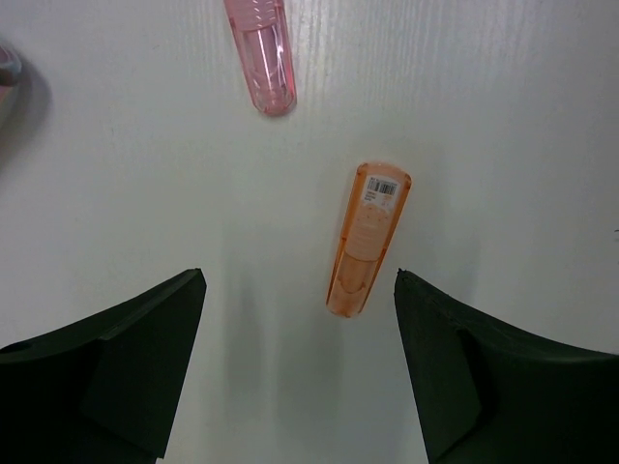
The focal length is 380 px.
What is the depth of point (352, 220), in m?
0.191
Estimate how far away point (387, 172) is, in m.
0.182
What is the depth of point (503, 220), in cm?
19.5
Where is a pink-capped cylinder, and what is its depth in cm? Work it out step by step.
Position in the image: (256, 19)
Endpoints: (241, 59), (290, 51)
Size in the image = √((290 − 241)² + (59 − 51)²) = 50 px
Real size ≈ 2.4 cm
Distance = focal length × real size ÷ size in the image = 380 × 2.4 ÷ 50 = 18.2 cm
